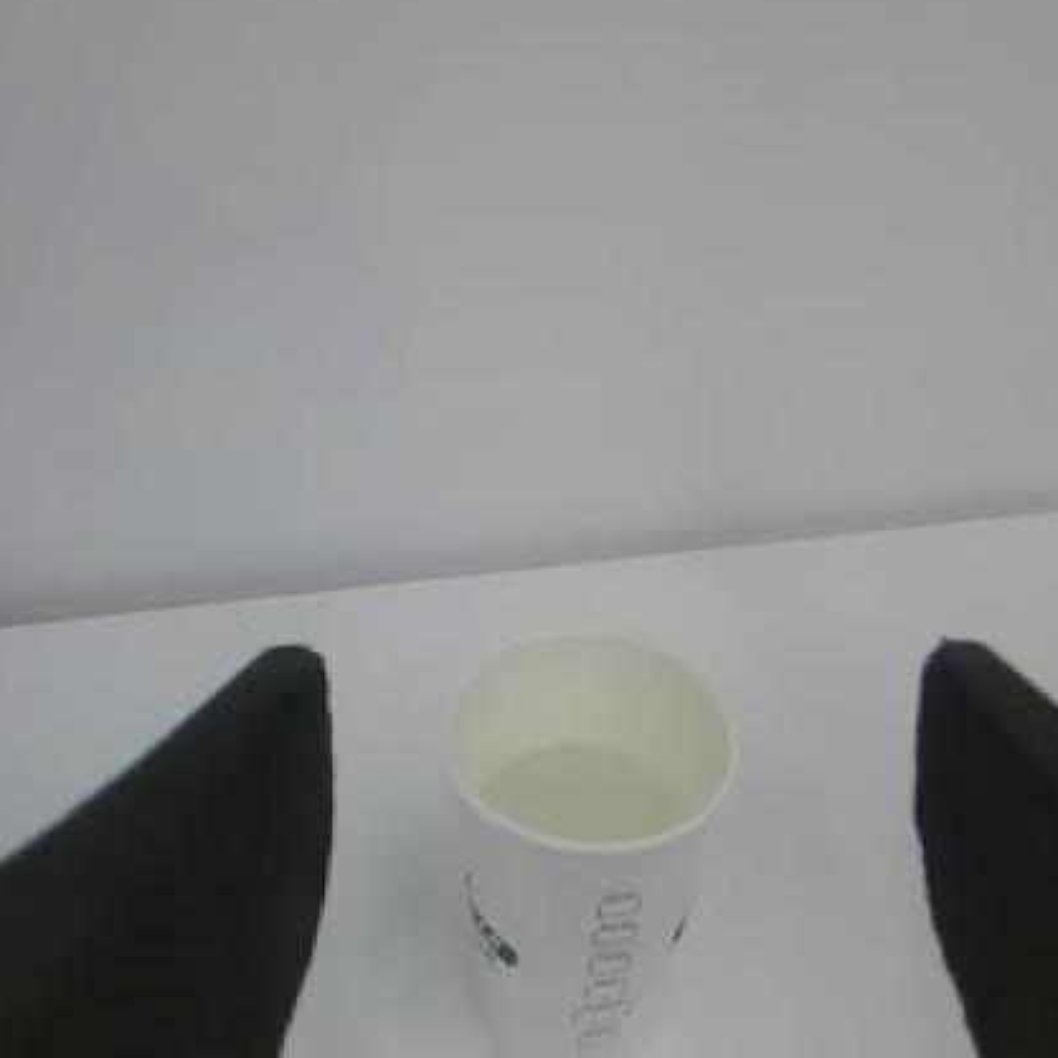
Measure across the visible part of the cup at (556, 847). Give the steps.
Physical size ≈ 6.3 cm
Endpoints: (465, 847), (698, 847)
Size in pixels = 698 - 465 = 233 px
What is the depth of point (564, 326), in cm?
56.9
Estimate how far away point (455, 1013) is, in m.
0.401
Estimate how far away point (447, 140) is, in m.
0.509
